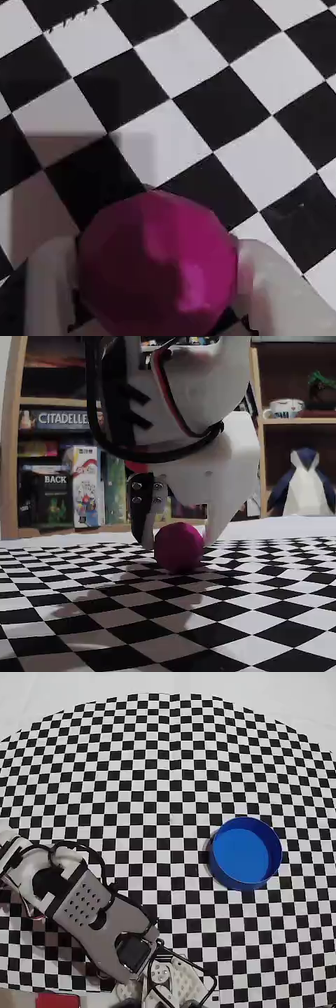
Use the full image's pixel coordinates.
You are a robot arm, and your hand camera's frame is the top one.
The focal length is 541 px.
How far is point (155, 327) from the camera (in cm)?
11.0
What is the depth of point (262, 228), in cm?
13.5
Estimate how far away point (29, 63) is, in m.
0.15
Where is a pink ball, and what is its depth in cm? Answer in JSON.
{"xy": [157, 266], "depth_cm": 10.9}
